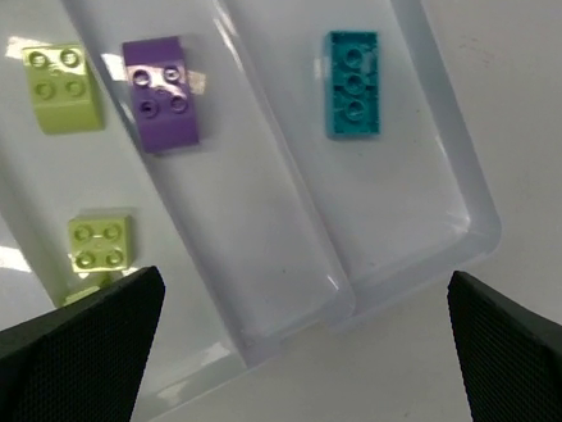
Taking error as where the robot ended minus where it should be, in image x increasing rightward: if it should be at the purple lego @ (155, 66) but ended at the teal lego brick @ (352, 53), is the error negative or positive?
positive
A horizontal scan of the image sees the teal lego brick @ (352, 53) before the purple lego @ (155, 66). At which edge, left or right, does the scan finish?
left
